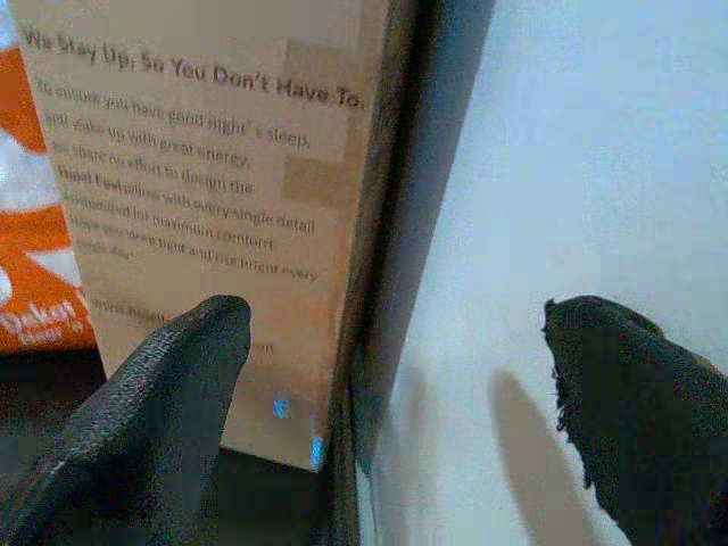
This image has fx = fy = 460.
When you look at this photo, can you tell me which of the two, pixel (170, 115) or pixel (171, 327), is positioned farther away from the camera that took it? -> It would be pixel (170, 115).
When you look at this photo, can you tell me which of the two, pixel (432, 281) or pixel (308, 127), is positioned farther away from the camera that took it? -> It would be pixel (432, 281).
When you look at this photo, can you tell me which of the two, pixel (714, 400) or pixel (497, 217), is positioned farther away from the camera that took it? -> It would be pixel (497, 217).
